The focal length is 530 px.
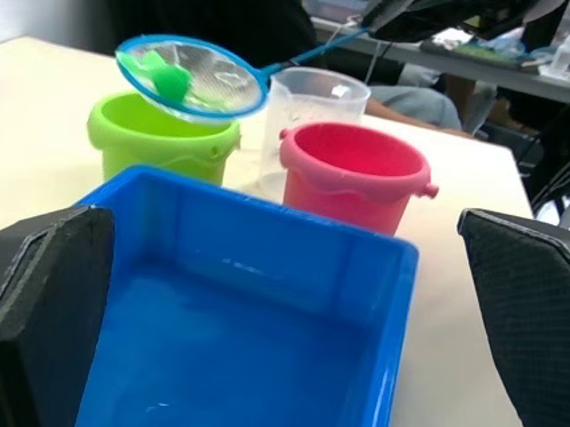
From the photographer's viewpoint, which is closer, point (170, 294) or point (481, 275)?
point (481, 275)

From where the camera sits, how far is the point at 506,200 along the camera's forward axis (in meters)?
0.628

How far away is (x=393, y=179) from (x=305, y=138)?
0.091 metres

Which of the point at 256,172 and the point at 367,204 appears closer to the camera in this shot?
the point at 367,204

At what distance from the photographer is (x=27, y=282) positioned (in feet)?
0.203

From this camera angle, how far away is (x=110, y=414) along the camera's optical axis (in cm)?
25.6

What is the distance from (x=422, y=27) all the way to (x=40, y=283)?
0.963ft

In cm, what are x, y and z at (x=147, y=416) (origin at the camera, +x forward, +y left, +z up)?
(25.9, 7.2, -10.5)

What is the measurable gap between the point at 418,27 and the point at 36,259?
28.9 centimetres

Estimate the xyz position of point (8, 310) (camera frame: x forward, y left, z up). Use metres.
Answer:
(0.058, 0.032, -0.011)

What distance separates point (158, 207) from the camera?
35.9 cm

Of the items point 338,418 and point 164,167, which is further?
point 164,167

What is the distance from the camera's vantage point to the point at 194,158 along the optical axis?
384 mm

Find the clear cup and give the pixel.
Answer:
(317, 98)

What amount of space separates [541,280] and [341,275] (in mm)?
264

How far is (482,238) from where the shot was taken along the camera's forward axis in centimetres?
9.2

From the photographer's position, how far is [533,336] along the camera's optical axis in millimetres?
76

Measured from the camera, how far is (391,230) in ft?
1.345
